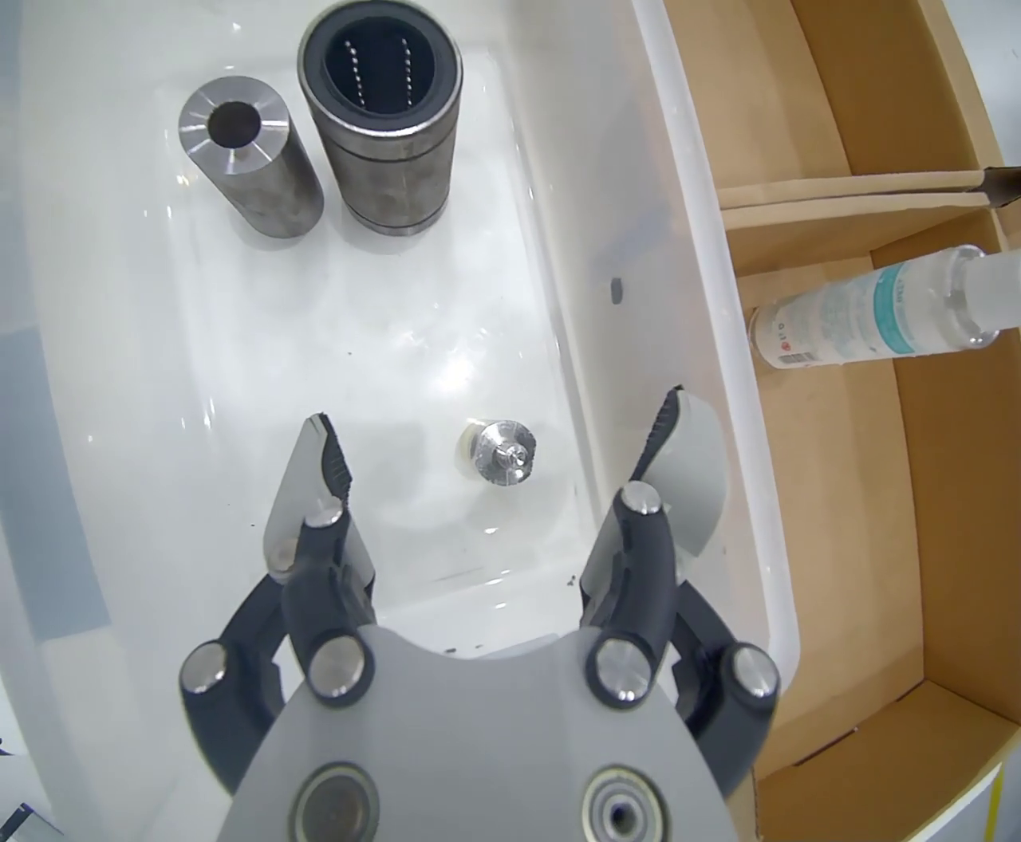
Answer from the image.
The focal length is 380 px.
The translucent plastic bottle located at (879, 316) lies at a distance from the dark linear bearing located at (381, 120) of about 8.0 inches.
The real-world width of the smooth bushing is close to 1.4 inches.
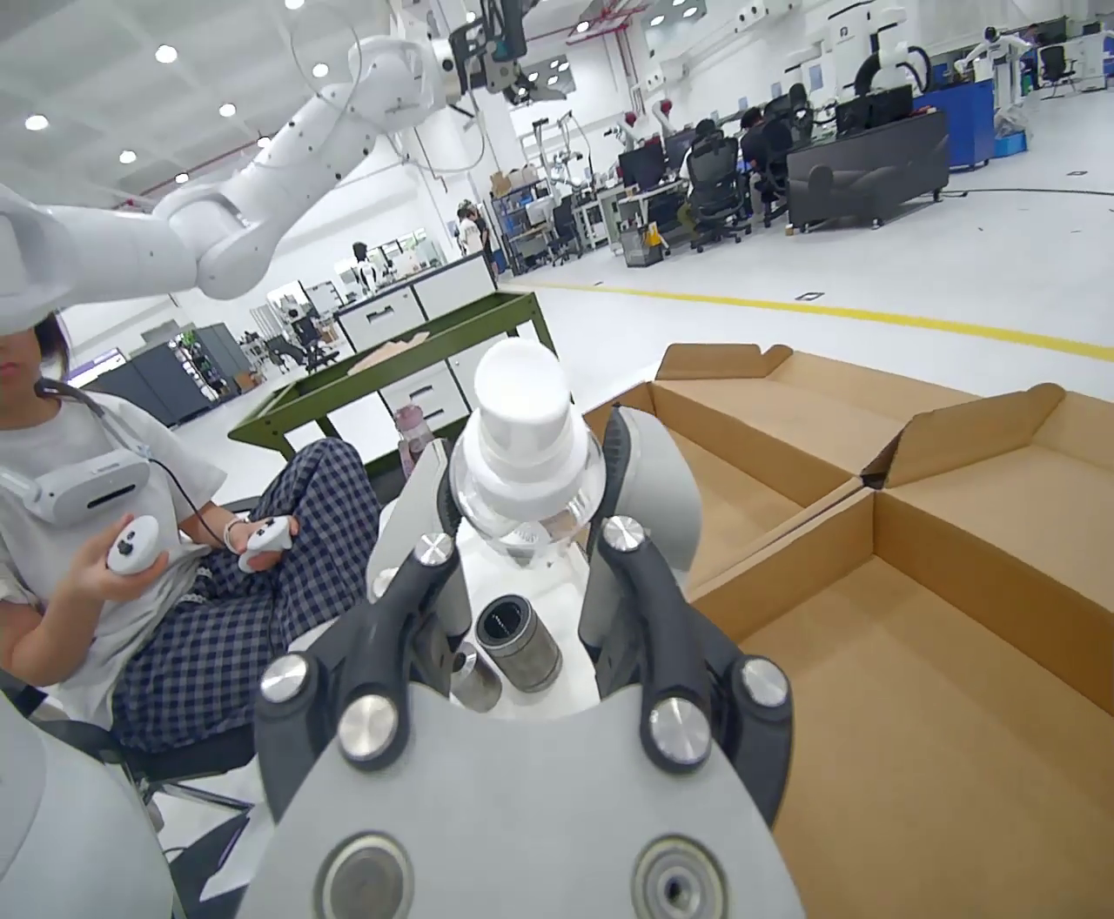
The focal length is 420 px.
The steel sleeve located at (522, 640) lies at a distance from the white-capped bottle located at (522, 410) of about 11.3 inches.
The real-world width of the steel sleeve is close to 1.9 inches.
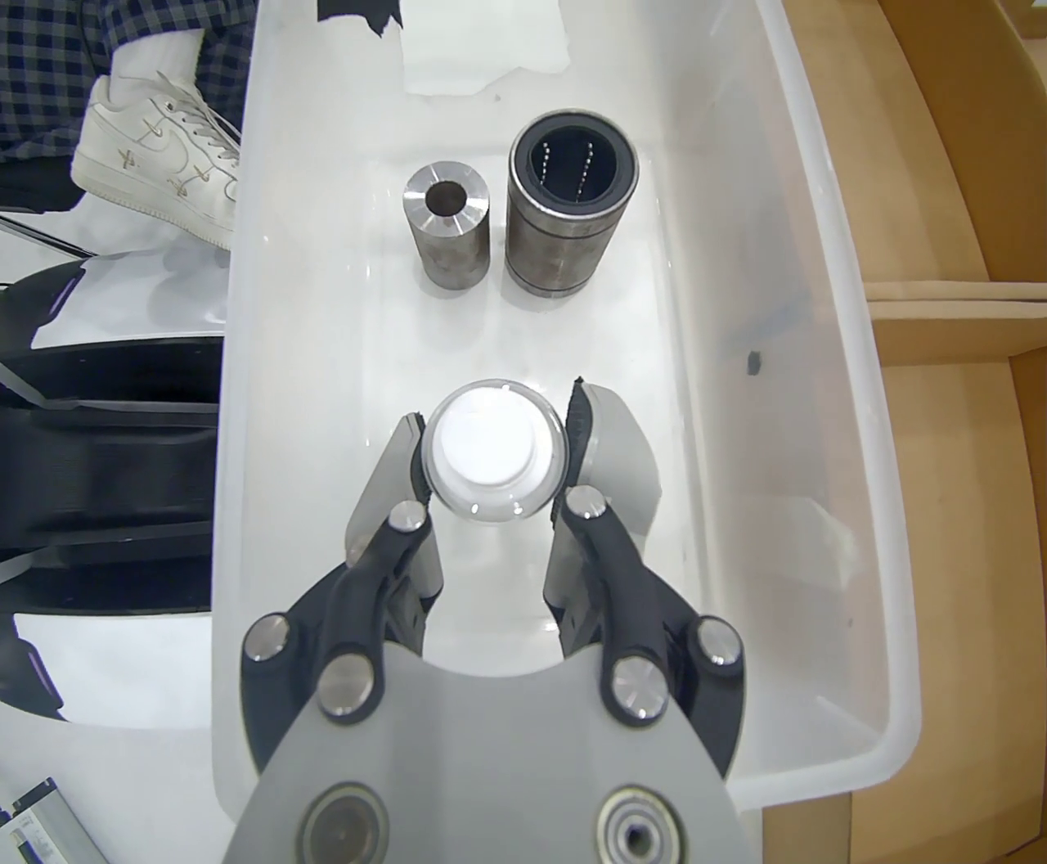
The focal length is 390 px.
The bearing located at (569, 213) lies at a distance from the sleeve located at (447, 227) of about 2.1 inches.
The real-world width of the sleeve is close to 1.4 inches.
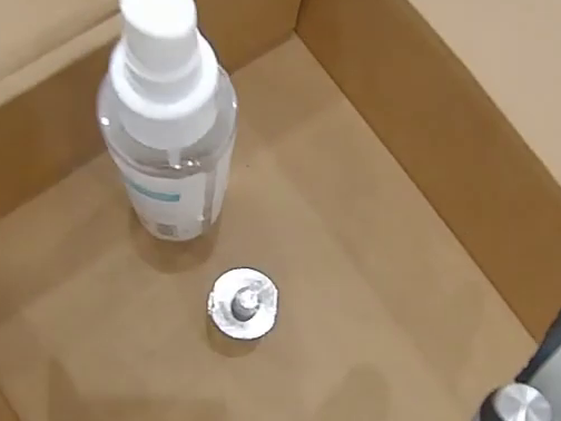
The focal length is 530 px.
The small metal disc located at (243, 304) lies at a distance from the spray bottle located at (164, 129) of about 3.0 inches.
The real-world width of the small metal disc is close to 1.0 inches.
